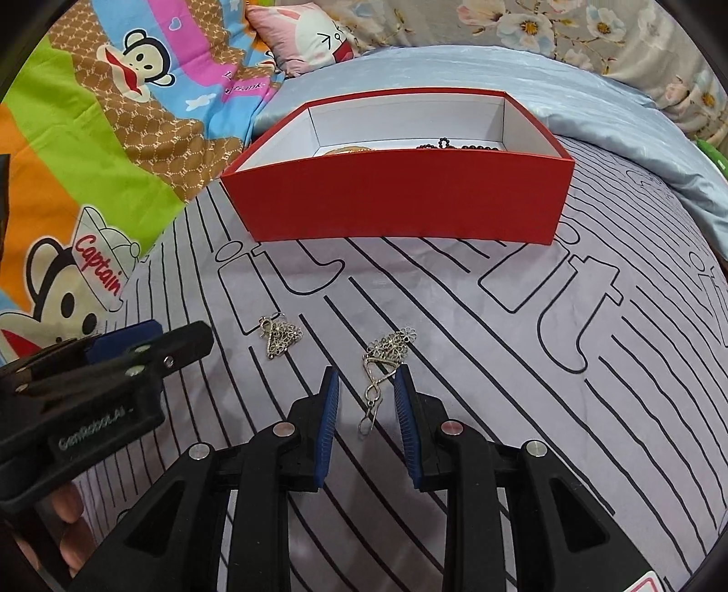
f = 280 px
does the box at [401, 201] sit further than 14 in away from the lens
no
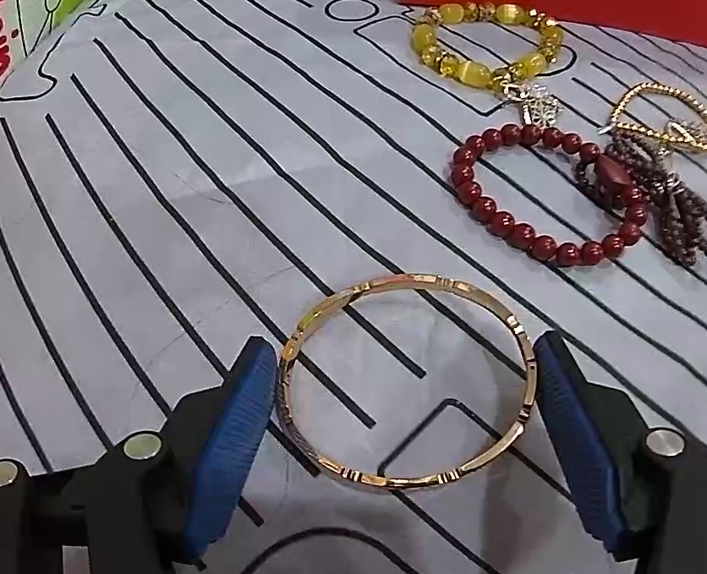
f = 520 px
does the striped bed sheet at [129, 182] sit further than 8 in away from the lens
no
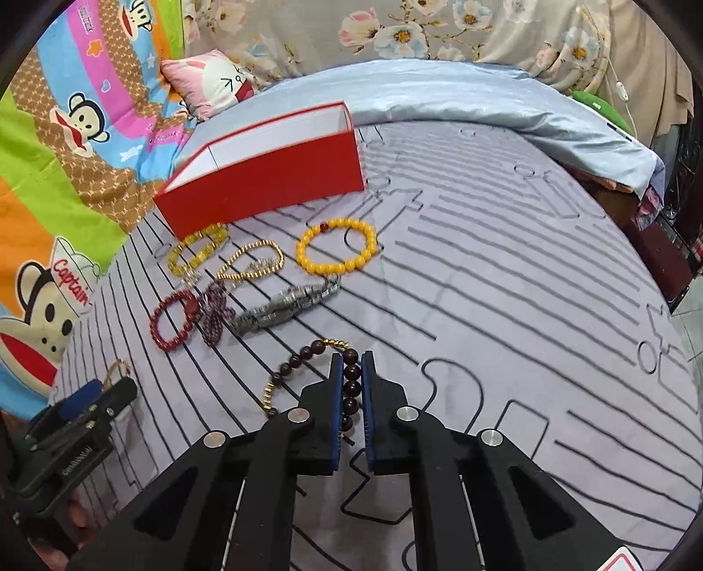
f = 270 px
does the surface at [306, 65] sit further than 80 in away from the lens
no
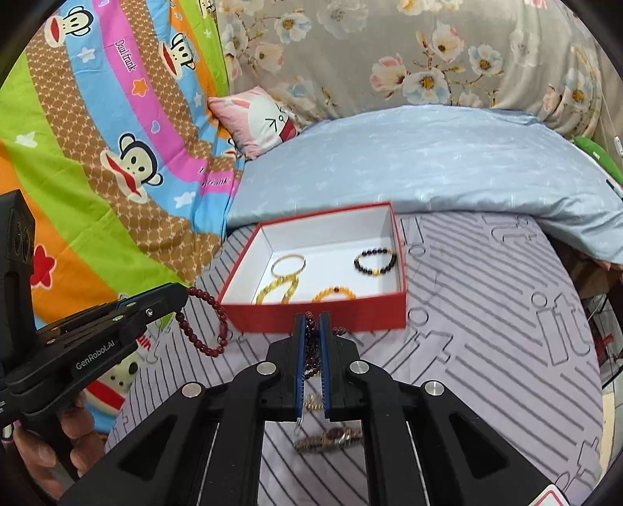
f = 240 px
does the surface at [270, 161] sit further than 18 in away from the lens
yes
